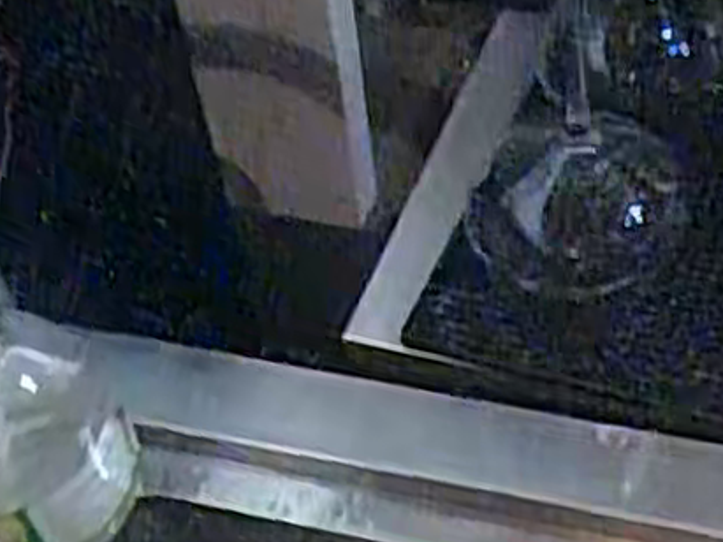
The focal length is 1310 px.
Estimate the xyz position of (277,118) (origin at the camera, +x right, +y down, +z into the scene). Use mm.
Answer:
(-57, -104, 903)

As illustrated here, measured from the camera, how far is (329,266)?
0.962m

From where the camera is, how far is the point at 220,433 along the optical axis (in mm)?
610

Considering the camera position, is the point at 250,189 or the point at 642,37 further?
the point at 250,189

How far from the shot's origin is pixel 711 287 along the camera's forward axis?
609 millimetres

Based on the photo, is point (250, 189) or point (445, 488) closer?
point (445, 488)

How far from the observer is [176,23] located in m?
0.860

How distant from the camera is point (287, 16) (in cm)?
85.7

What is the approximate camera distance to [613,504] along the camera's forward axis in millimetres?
562

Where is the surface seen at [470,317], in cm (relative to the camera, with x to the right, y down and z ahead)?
(5.1, 2.2, 61.6)

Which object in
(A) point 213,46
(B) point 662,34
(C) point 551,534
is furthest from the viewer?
(A) point 213,46

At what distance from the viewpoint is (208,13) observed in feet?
2.794

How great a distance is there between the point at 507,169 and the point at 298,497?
0.579ft

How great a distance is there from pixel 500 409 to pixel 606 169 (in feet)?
0.394

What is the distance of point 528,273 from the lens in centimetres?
60.4

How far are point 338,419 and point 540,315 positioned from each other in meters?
0.106

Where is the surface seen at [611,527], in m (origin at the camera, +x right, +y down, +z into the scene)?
(0.108, 0.111, 0.558)

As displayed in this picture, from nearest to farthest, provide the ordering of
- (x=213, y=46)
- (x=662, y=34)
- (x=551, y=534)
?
(x=551, y=534) < (x=662, y=34) < (x=213, y=46)

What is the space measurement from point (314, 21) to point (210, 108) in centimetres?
9.8

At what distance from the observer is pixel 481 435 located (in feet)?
1.958

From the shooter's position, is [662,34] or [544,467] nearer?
[544,467]

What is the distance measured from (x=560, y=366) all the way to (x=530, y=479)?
0.060 meters
